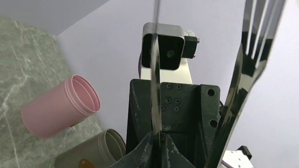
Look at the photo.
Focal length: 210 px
**Along whichever side is longest, how long is the pink tub at (60,108)?
Options: 19 cm | 29 cm**
19 cm

**Estimate the pink tub at (60,108)'s real width, not how big it looks in the image.
Options: 10 cm | 21 cm**
10 cm

**What depth does the camera see the olive-grey tub at (95,151) at?
Options: 50 cm | 32 cm**
50 cm

